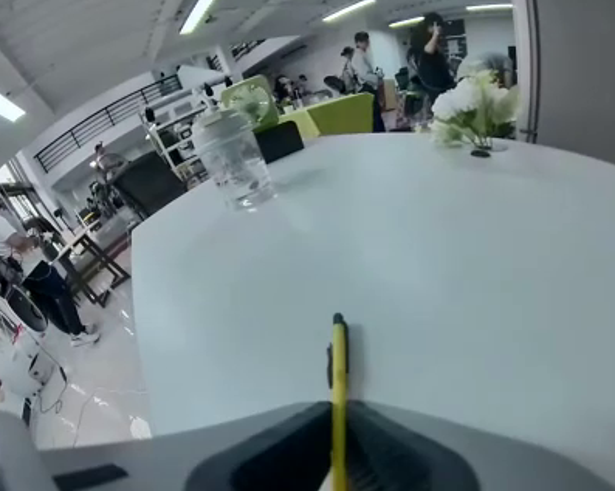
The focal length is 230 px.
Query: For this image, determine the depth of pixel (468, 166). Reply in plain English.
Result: The camera is 27.5 centimeters from pixel (468, 166).
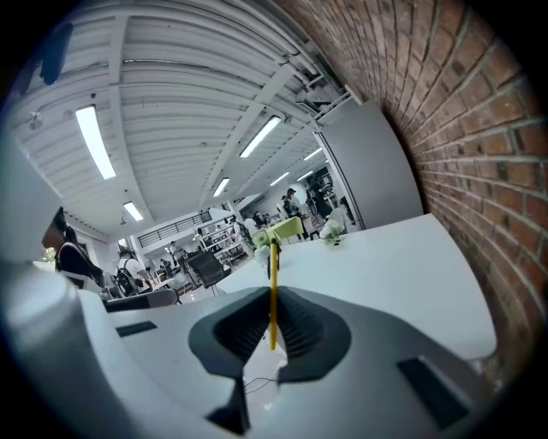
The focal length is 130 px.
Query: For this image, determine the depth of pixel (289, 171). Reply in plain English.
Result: The camera is 413.3 centimeters from pixel (289, 171).
